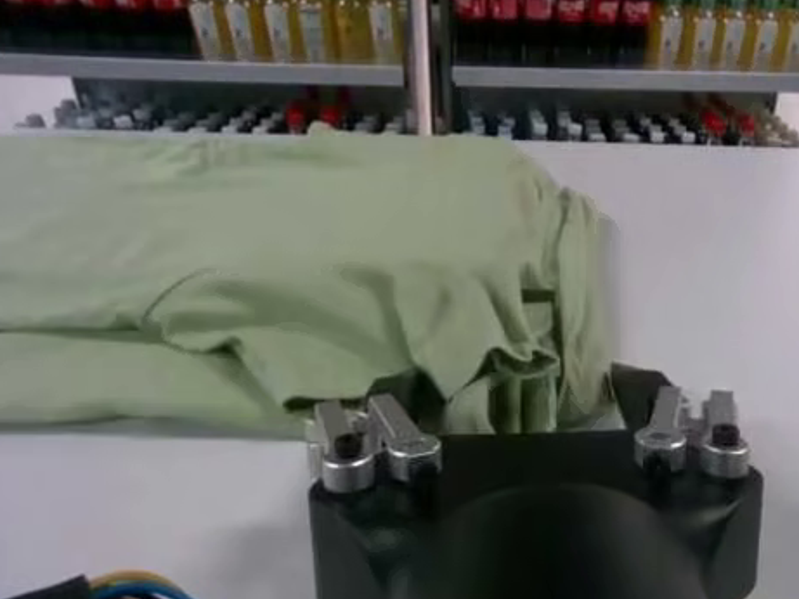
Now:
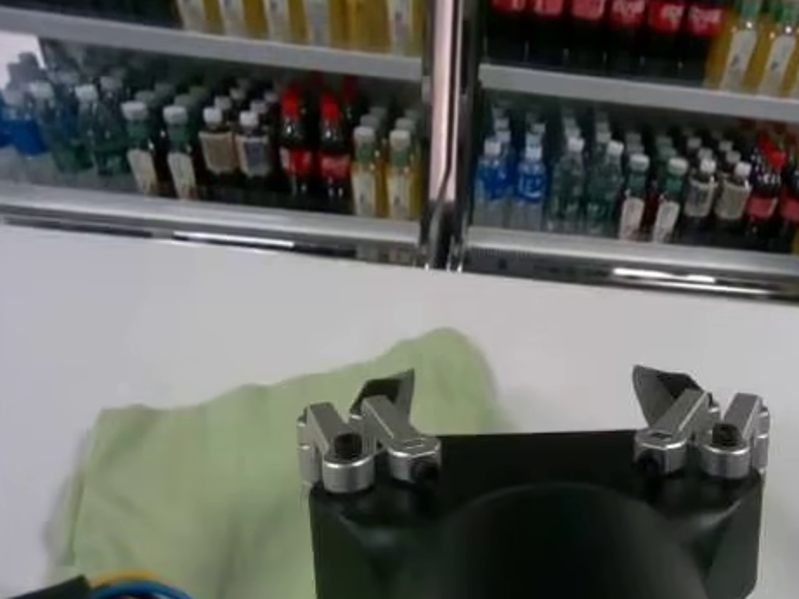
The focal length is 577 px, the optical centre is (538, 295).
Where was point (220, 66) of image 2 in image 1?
[232, 94]
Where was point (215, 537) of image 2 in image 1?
[289, 218]
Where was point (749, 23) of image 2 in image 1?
[675, 11]
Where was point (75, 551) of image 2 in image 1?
[215, 222]
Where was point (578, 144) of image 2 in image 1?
[542, 127]
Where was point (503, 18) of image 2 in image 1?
[468, 25]
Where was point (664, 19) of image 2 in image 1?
[602, 14]
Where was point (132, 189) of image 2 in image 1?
hidden
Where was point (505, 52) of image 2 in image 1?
[472, 55]
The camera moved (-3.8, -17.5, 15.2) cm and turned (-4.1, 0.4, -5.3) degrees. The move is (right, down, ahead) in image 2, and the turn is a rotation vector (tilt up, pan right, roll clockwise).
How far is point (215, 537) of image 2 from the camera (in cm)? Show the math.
Same point in image 1: (289, 218)
Lens distortion: small
With the camera's turn undone = (289, 218) rotated by (4.1, -0.4, 5.3) degrees = (291, 152)
Shift in y = 152 − 537 = -385 px
Pixels from centre = 152 − 295 = -143 px
Depth = (focal length × move down − pixels from centre × move ahead) ÷ shift = (577 × (-17.5) − (-143) × 15.2) ÷ (-385) = (-10097.5 − (-2173.6)) ÷ (-385) = -7923.9 ÷ (-385) = 20.6 cm
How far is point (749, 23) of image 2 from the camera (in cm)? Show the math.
Same point in image 1: (675, 11)
Lens distortion: small
With the camera's turn undone = (675, 11) rotated by (4.1, -0.4, 5.3) degrees = (704, -27)
Shift in y = -27 − 23 = -50 px
Pixels from centre = -27 − 295 = -322 px
Depth = (focal length × move down − pixels from centre × move ahead) ÷ shift = (577 × (-17.5) − (-322) × 15.2) ÷ (-50) = (-10097.5 − (-4894.4)) ÷ (-50) = -5203.1 ÷ (-50) = 104.1 cm
